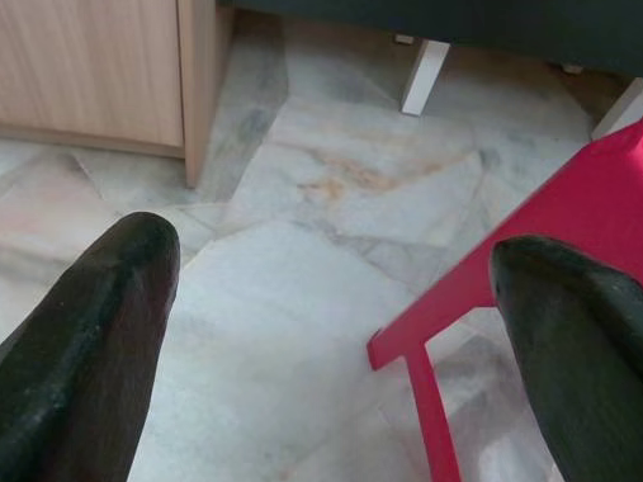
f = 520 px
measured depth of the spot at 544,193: 38.6 centimeters.
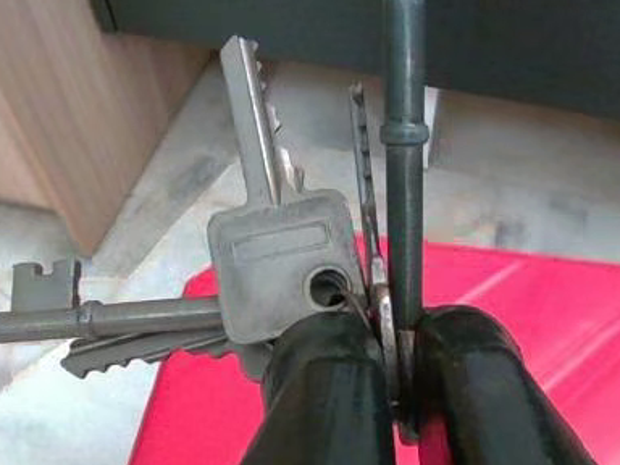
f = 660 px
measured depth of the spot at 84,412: 70.6 centimeters.
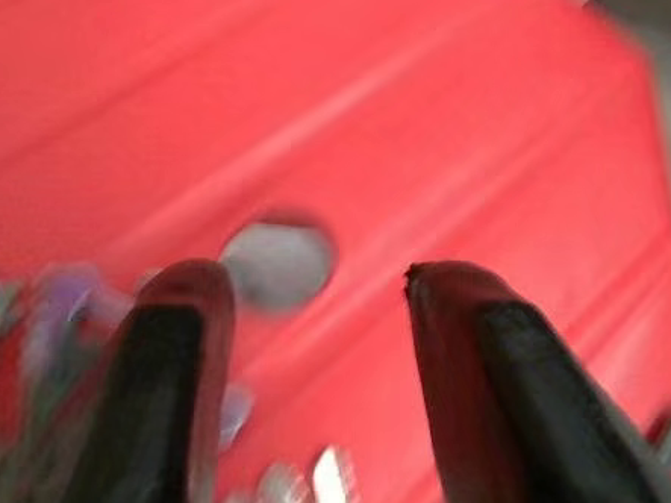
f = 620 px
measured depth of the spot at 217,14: 18.9 centimeters.
